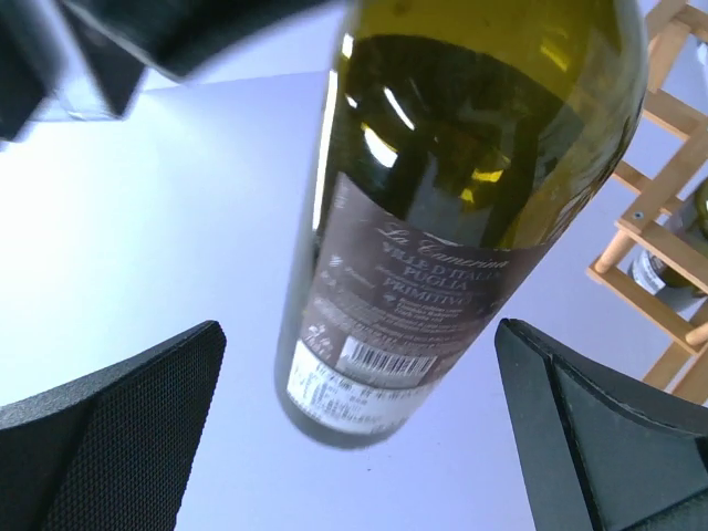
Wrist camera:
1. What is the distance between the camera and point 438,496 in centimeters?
57.9
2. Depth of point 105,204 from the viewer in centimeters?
80.7
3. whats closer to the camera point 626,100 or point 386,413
point 626,100
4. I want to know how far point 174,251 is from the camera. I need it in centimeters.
75.7
